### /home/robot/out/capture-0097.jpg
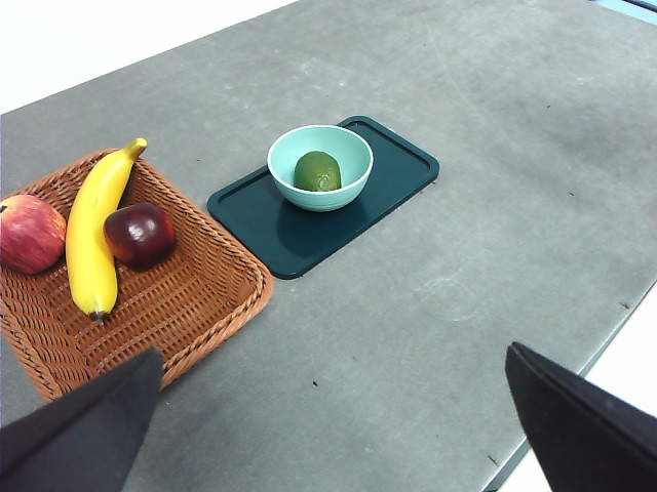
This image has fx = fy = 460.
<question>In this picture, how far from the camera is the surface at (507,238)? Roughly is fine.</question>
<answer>~0.52 m</answer>
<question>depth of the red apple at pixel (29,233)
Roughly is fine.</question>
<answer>~0.43 m</answer>
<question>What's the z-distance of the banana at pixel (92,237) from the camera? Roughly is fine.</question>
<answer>~0.45 m</answer>
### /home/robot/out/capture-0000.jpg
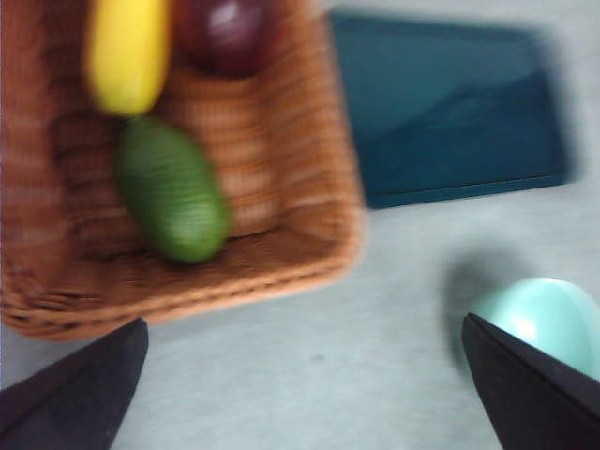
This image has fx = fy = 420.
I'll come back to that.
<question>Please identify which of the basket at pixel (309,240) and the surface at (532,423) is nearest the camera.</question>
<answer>The surface at (532,423)</answer>
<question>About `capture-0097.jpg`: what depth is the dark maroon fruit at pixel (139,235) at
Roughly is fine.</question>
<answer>~0.44 m</answer>
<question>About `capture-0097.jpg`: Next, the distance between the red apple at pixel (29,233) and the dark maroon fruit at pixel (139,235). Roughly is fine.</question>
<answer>~0.10 m</answer>
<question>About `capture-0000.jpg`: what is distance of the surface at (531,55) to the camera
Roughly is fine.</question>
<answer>~0.42 m</answer>
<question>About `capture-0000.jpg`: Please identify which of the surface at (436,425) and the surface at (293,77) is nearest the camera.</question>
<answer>The surface at (293,77)</answer>
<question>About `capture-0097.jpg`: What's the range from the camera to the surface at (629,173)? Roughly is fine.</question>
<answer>~0.58 m</answer>
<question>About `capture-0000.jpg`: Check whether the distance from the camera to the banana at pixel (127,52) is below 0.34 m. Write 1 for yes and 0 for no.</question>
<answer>1</answer>
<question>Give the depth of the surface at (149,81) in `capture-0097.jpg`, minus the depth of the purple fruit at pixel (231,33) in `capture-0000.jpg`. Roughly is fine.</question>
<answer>0.47 m</answer>
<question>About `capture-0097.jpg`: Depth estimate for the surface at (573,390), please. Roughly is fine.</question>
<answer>~0.09 m</answer>
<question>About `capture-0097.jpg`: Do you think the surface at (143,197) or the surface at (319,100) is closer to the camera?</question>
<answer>The surface at (143,197)</answer>
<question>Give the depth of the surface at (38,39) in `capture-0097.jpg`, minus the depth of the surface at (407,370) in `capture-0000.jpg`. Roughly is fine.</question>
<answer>0.30 m</answer>
